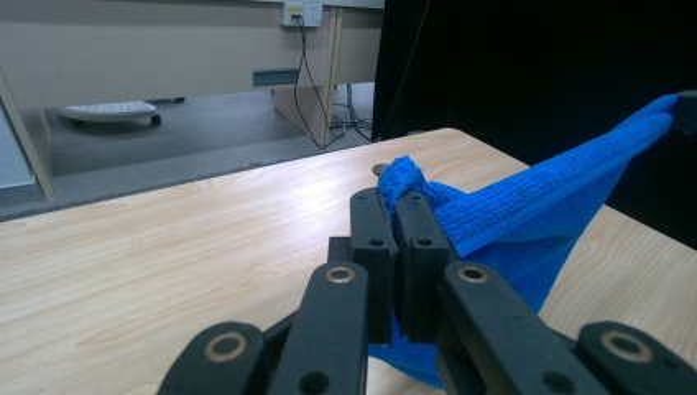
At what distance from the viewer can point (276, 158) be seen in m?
1.652

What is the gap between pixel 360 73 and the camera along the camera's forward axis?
1801mm

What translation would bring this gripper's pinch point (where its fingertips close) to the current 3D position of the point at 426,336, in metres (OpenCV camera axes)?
(0.008, 0.024, -0.033)

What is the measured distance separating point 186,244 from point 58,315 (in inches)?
4.40

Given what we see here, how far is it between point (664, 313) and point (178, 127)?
1889 millimetres

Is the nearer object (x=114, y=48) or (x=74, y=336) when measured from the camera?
(x=74, y=336)

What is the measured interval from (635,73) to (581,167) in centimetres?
117.4

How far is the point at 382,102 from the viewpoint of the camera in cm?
162.9

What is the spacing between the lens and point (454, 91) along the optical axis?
5.154 feet

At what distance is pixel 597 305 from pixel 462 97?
1319 mm

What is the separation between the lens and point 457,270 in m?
0.071

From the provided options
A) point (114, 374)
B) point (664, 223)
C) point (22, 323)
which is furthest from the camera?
point (664, 223)

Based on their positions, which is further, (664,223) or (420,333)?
(664,223)

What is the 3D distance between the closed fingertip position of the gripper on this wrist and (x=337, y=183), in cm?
37.6

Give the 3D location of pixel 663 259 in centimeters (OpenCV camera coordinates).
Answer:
(39.3, 7.7, 44.2)

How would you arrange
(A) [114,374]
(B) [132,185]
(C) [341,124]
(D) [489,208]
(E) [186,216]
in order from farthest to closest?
(C) [341,124] > (B) [132,185] > (E) [186,216] > (A) [114,374] > (D) [489,208]

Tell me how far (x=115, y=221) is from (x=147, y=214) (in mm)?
29

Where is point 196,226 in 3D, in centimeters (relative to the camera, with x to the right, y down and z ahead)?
(-16.3, 3.0, 38.0)

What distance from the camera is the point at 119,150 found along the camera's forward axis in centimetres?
152.7

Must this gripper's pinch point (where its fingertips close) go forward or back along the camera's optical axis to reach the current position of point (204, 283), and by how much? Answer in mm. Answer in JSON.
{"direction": "forward", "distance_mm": 205}

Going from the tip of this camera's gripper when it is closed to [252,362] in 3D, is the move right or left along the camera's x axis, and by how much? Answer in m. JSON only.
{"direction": "left", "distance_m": 0.024}

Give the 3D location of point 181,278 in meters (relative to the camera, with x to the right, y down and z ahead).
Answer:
(-0.150, 0.073, 0.319)

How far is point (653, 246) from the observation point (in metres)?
0.464

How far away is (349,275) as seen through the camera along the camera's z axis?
0.236 feet

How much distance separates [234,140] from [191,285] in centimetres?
151.9

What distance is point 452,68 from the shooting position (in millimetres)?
1557

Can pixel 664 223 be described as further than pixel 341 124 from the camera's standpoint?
No
